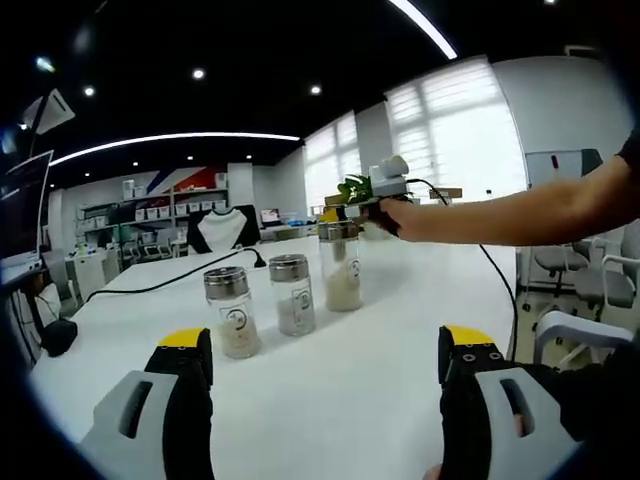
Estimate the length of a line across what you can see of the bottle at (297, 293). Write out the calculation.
Physical size ≈ 3.8 cm
Edges: (276, 297), (311, 292)
Size in the image = √((311 − 276)² + (297 − 292)²) = 35 px
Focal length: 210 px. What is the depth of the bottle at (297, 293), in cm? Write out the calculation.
Distance = focal length × physical size ÷ size in the image = 210 × 3.8 ÷ 35 = 22.8 cm
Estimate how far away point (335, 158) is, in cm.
357.1
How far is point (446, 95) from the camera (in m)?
1.779
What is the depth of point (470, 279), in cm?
31.2
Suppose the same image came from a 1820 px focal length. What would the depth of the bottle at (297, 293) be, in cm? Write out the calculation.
Distance = focal length × physical size ÷ size in the image = 1820 × 3.8 ÷ 35 = 197.6 cm
